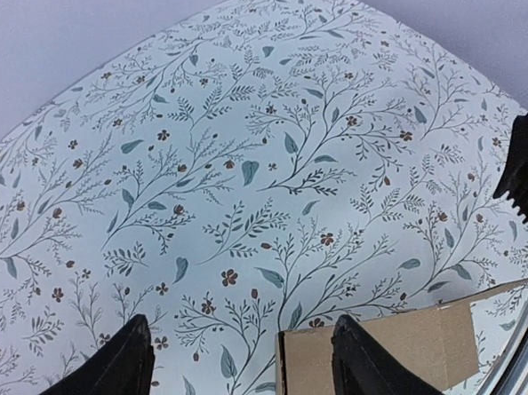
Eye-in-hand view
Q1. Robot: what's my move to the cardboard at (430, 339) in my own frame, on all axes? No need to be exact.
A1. Right by 0.12 m, down by 0.07 m, forward by 0.03 m

